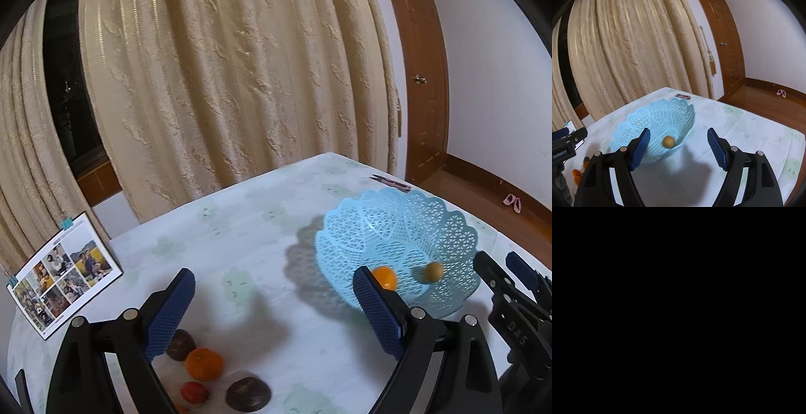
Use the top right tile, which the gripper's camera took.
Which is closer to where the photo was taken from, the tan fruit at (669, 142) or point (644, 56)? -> the tan fruit at (669, 142)
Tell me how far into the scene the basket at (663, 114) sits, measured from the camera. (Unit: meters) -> 0.292 meters
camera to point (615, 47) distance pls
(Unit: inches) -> 21.9 inches
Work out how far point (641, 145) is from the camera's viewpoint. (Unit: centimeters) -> 8.4 centimeters
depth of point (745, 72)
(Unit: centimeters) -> 179.5 centimeters
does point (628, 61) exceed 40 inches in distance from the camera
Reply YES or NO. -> NO
